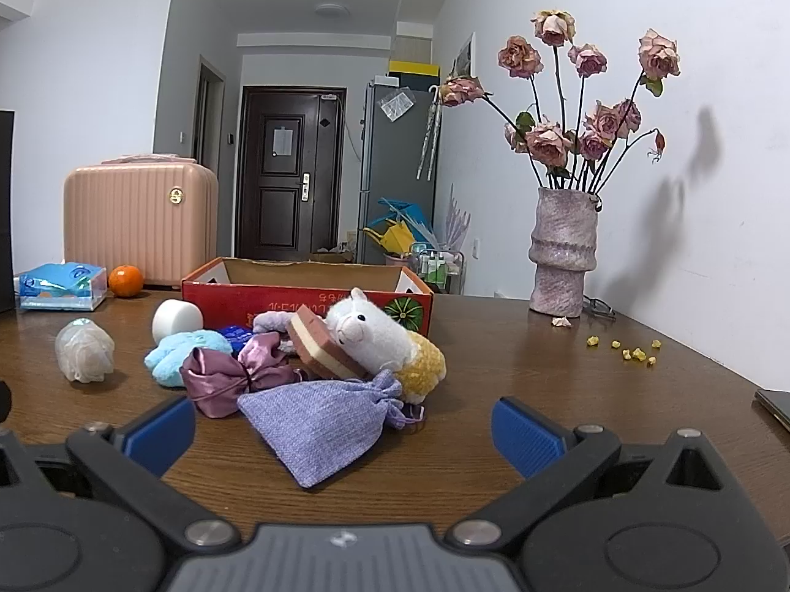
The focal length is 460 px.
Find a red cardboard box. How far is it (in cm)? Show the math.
Pixel: (229, 290)
Opposite edges: (182, 292), (431, 300)
Size in pixels = √((431 − 182)² + (300 − 292)²) = 249 px
Actual size ≈ 32.6 cm
Depth = focal length × actual size ÷ size in pixels = 460 × 32.6 ÷ 249 = 60.2 cm
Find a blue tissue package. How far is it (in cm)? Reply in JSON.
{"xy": [56, 285], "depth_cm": 61.5}
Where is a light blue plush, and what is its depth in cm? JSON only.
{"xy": [165, 359], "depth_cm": 42.6}
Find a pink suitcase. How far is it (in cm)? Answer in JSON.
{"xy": [144, 213], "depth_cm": 78.5}
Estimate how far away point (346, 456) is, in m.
0.312
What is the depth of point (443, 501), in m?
0.281
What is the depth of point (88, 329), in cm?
40.0
